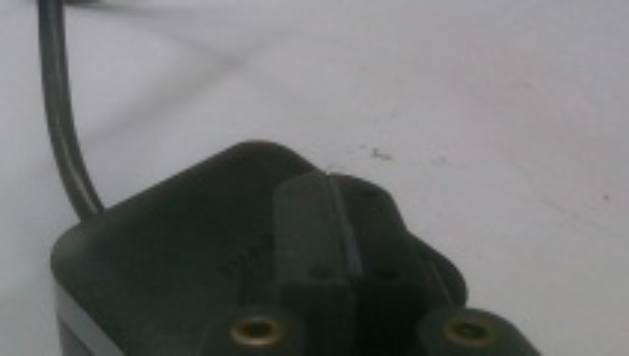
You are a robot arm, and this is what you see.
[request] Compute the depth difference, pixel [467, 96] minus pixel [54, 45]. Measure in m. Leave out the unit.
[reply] 0.117
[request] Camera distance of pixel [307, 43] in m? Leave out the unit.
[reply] 0.301
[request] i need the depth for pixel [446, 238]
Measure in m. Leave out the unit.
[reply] 0.217
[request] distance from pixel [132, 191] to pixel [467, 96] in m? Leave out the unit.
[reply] 0.157
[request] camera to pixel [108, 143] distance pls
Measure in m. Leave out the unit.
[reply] 0.220
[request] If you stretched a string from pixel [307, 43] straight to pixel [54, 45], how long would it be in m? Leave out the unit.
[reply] 0.147
